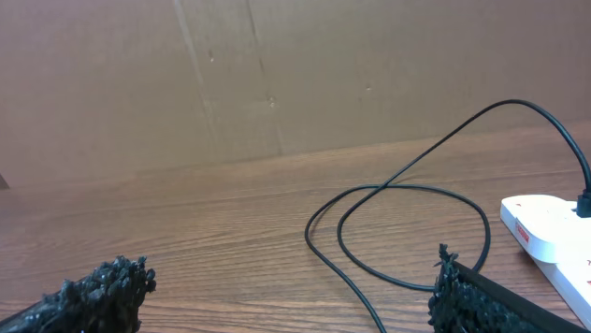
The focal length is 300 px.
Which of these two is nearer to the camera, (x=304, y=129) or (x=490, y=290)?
(x=490, y=290)

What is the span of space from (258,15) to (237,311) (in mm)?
485

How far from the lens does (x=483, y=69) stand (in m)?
0.53

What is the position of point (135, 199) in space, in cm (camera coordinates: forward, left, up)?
(61.6, 32.9, -6.8)

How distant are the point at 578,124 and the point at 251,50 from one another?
588 millimetres

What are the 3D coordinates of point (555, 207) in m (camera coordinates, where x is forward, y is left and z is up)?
(0.317, -0.271, -0.042)

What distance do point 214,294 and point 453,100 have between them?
513mm

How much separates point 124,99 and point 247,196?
1.265 ft

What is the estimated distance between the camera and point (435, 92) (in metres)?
0.56

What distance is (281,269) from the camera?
356 millimetres

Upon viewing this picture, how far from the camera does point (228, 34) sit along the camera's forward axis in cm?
57.0

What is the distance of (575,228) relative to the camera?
0.25 m

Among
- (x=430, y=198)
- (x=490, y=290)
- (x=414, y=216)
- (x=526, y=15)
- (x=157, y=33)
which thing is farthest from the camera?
(x=157, y=33)

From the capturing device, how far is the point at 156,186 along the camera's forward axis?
653mm

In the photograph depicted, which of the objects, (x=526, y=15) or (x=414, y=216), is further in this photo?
(x=526, y=15)

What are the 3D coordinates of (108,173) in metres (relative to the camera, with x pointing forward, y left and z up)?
(0.768, 0.481, -0.018)

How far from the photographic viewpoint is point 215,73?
60.9 centimetres

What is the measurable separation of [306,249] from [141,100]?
51.7 centimetres

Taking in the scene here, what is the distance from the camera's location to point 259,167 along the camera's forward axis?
62.8 centimetres

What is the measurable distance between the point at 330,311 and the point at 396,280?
0.07 m

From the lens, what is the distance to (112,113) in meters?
0.69

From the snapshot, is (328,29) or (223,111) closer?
(328,29)

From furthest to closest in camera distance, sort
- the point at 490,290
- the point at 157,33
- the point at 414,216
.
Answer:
the point at 157,33 > the point at 414,216 > the point at 490,290
